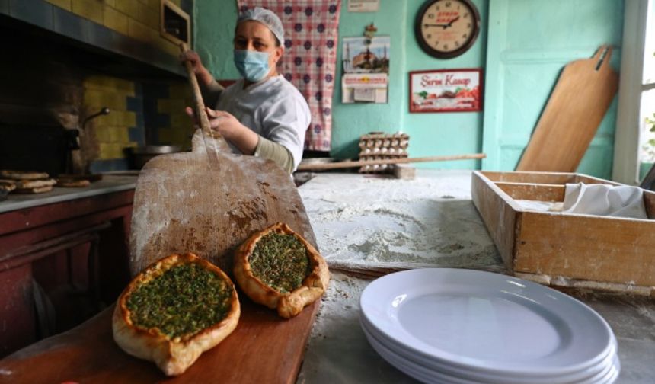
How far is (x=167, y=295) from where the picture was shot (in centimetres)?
78

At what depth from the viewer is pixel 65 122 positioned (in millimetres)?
2605

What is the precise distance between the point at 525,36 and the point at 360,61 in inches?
67.5

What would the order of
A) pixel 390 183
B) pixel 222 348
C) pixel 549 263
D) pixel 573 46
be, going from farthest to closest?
pixel 573 46
pixel 390 183
pixel 549 263
pixel 222 348

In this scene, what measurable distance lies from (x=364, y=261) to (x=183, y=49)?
1948 mm

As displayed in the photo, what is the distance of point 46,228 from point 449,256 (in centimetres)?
175

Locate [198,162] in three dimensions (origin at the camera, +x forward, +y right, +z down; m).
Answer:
(1.22, -0.43, -0.10)

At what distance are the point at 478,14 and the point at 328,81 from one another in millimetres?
1700

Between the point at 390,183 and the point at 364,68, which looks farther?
the point at 364,68

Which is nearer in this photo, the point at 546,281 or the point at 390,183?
the point at 546,281

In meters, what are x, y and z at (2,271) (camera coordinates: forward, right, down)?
(1.51, -1.33, 0.33)

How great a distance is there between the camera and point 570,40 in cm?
373

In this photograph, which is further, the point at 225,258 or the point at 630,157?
the point at 630,157

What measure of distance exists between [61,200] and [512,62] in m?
4.06

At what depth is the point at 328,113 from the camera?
4125 mm

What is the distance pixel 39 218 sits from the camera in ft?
5.30

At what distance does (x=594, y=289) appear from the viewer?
0.97m

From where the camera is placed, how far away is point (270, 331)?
75 centimetres

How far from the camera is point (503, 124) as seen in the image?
13.0 feet

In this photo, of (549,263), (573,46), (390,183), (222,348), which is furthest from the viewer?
(573,46)

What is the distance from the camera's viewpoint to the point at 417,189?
263cm

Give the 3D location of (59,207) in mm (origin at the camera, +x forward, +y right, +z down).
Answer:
(1718, -1248, 73)

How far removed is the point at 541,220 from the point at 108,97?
3.38 m
